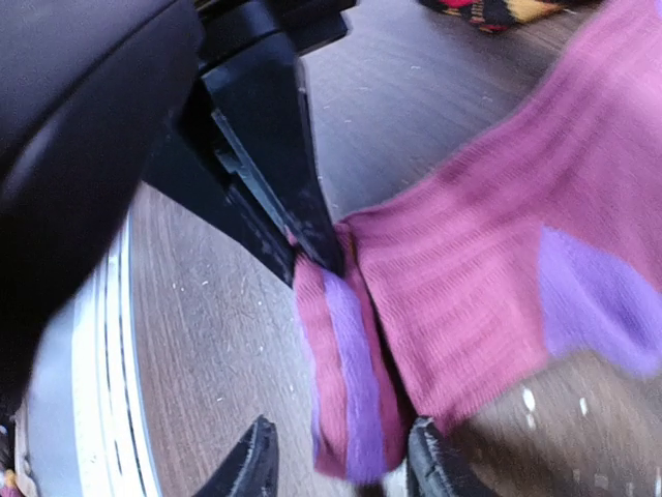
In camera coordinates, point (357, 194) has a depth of 14.5 centimetres.
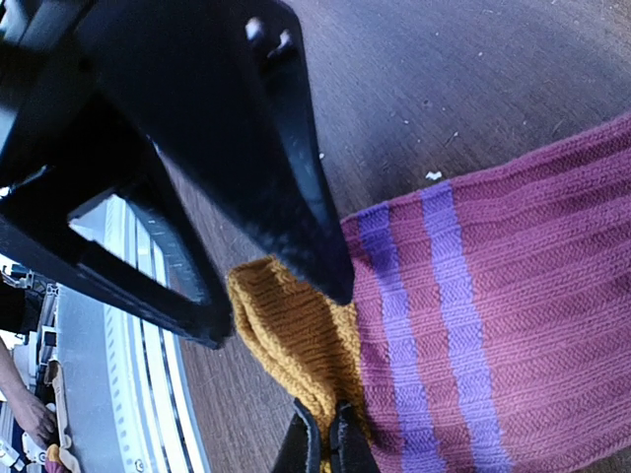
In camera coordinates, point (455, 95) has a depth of 9.7 centimetres.
